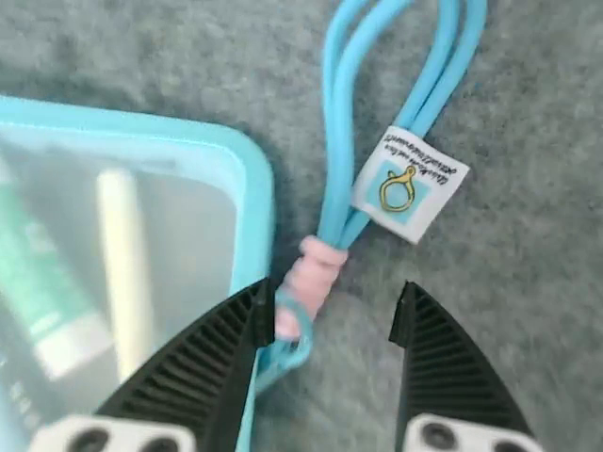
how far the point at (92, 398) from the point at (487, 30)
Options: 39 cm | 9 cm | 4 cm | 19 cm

19 cm

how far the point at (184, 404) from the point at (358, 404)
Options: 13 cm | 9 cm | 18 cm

9 cm

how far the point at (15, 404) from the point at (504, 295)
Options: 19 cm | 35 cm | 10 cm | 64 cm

19 cm

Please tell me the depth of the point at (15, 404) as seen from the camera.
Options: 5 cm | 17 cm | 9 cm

17 cm

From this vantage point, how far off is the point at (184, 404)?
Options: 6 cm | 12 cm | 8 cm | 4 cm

8 cm

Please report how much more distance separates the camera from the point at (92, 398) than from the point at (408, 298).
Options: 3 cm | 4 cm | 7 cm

4 cm

